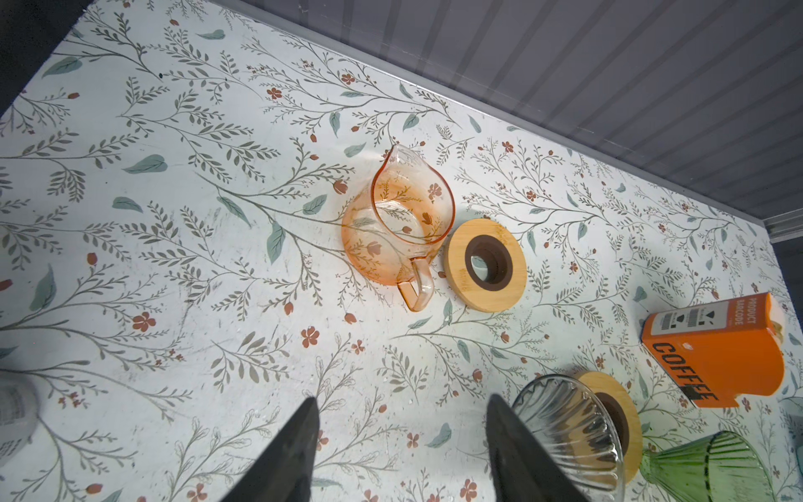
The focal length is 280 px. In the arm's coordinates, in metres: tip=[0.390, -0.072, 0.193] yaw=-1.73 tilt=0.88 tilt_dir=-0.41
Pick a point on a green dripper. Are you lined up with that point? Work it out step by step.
Green dripper: at (707, 482)
Going straight down, the gripper lands at: (340, 387)
Error right in the image ≈ 0.316 m
Error up in the image ≈ -0.074 m
Image right, in the arm's axes = (cos(yaw), sin(yaw)) = (cos(-1.73), sin(-1.73)) = (-0.159, -0.987)
Image up, in the arm's axes = (-sin(yaw), cos(yaw)) = (0.987, -0.159)
Move = error right × image right + error up × image up = 0.316 × (-0.159, -0.987) + (-0.074) × (0.987, -0.159) = (-0.123, -0.300) m
Goal = tip + move = (0.390, -0.072) + (-0.123, -0.300) = (0.267, -0.372) m
Length of the move = √((-0.123)² + (-0.300)²) = 0.324 m
Lined up (within 0.02 m)? 0.324 ≥ 0.02, so no
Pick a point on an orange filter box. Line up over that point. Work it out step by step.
Orange filter box: at (715, 344)
Going straight down, the gripper lands at: (340, 387)
Error right in the image ≈ 0.404 m
Error up in the image ≈ 0.038 m
Image right, in the arm's axes = (cos(yaw), sin(yaw)) = (cos(-1.73), sin(-1.73)) = (-0.159, -0.987)
Image up, in the arm's axes = (-sin(yaw), cos(yaw)) = (0.987, -0.159)
Move = error right × image right + error up × image up = 0.404 × (-0.159, -0.987) + 0.038 × (0.987, -0.159) = (-0.027, -0.405) m
Goal = tip + move = (0.390, -0.072) + (-0.027, -0.405) = (0.363, -0.477) m
Length of the move = √((-0.027)² + (-0.405)²) = 0.406 m
Lined up already (within 0.02 m)? 0.406 ≥ 0.02, so no
